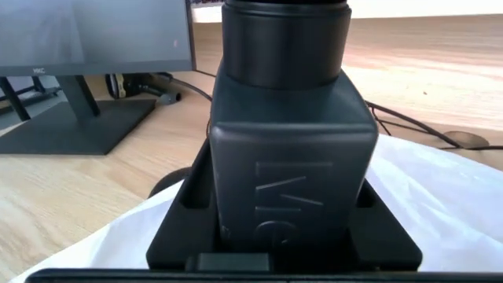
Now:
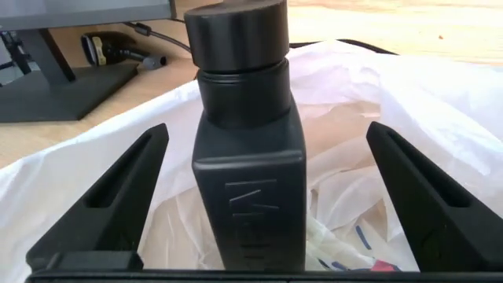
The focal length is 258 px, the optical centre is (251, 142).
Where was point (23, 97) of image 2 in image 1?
[53, 129]
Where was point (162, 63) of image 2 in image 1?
[177, 99]
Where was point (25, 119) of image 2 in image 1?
[58, 153]
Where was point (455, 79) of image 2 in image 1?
[422, 159]
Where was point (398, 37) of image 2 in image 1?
[388, 90]
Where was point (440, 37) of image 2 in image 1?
[424, 93]
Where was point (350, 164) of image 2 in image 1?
hidden
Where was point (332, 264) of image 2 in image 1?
out of view
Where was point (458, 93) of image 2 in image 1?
[424, 170]
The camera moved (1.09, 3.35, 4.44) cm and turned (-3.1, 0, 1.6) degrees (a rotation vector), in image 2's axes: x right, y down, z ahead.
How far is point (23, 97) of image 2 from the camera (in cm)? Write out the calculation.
Match in image 1: (53, 129)
Lens distortion: small
With the camera's turn undone = (53, 129) rotated by (3.1, 0, -1.6) degrees = (52, 121)
Shift in x = 52 - 23 = 29 px
Pixels from centre = 52 - 251 = -199 px
Depth = (focal length * move right - pixels from centre * move ahead) / shift = (258 * 1.09 - (-199) * 4.44) / 29 = (281.22 - (-883.56)) / 29 = 1164.78 / 29 = 40.2 cm
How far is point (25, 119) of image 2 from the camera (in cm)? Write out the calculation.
Match in image 1: (58, 153)
Lens distortion: small
With the camera's turn undone = (58, 153) rotated by (3.1, 0, -1.6) degrees = (58, 144)
Shift in x = 58 - 25 = 33 px
Pixels from centre = 58 - 251 = -193 px
Depth = (focal length * move right - pixels from centre * move ahead) / shift = (258 * 1.09 - (-193) * 4.44) / 33 = (281.22 - (-856.92)) / 33 = 1138.14 / 33 = 34.5 cm
